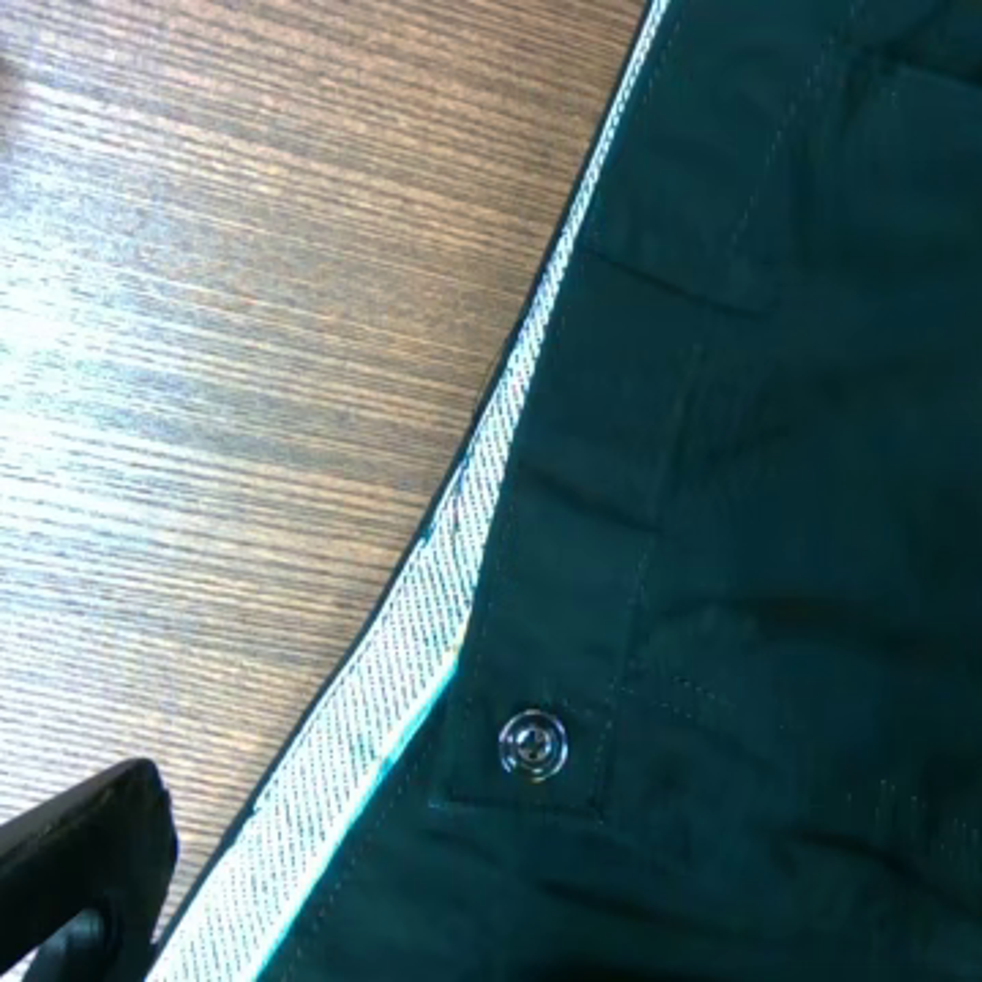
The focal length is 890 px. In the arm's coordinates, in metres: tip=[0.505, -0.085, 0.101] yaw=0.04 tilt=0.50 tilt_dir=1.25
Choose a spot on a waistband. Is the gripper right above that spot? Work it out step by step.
Waistband: at (606, 546)
Where the gripper would land: (515, 653)
Error right in the image ≈ 0.020 m
Error up in the image ≈ 0.022 m
Image right, in the arm's axes = (cos(yaw), sin(yaw)) = (cos(0.04), sin(0.04)) = (0.999, 0.040)
Image up, in the arm's axes = (-sin(yaw), cos(yaw)) = (-0.040, 0.999)
Move = error right · image right + error up · image up = 0.020 · (0.999, 0.040) + 0.022 · (-0.040, 0.999) = (0.019, 0.023) m
Goal = tip + move = (0.505, -0.085) + (0.019, 0.023) = (0.524, -0.062) m
Distance to move = √(0.019² + 0.023²) = 0.030 m
Lined up (within 0.02 m)? 0.030 ≥ 0.02, so no
